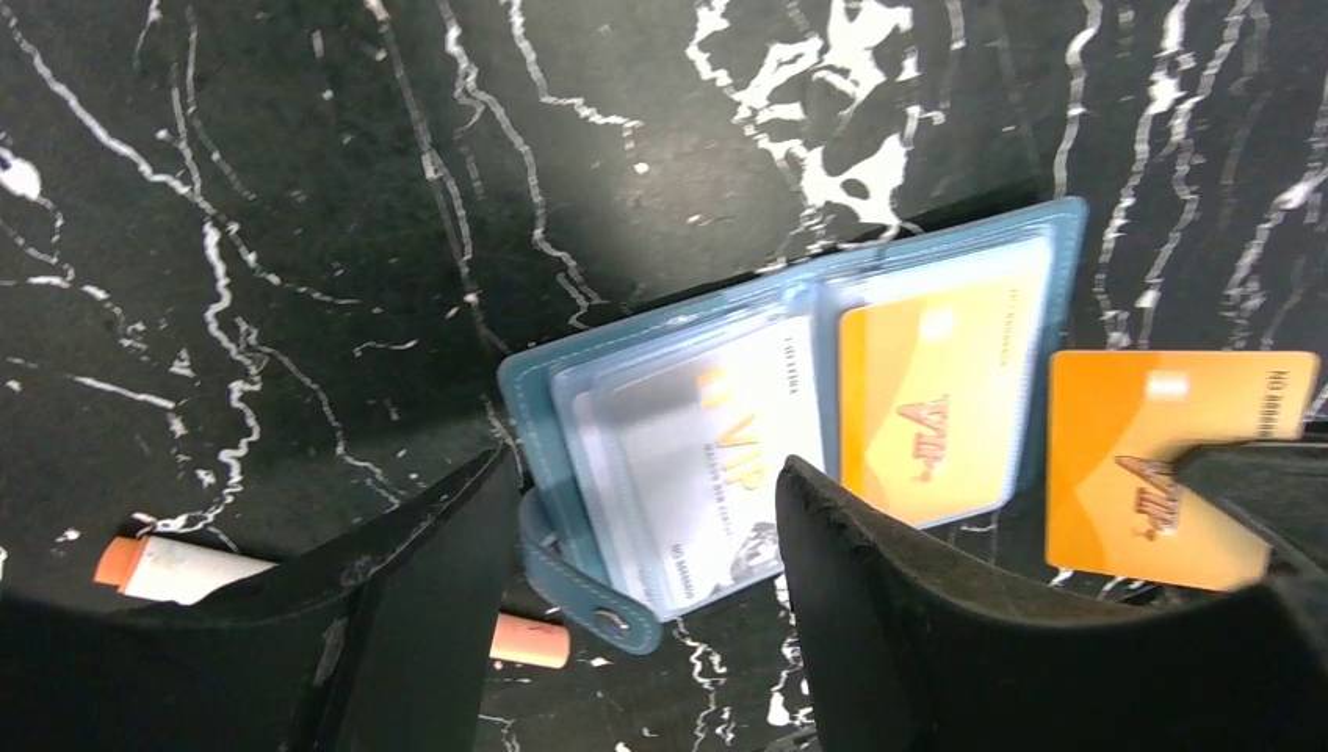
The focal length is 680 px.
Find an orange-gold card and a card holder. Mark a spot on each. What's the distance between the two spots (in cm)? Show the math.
Orange-gold card: at (1145, 403), depth ≈ 18.0 cm
Card holder: at (666, 406), depth ≈ 17.0 cm
Offset across the image ≈ 12.9 cm
Depth offset = 18.0 - 17.0 = 1.0 cm
Distance = sqrt(offset across the image^2 + depth offset^2) = sqrt(12.9^2 + 1.0^2) = 12.9 cm
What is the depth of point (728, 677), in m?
0.260
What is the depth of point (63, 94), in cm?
11.3
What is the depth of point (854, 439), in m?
0.194
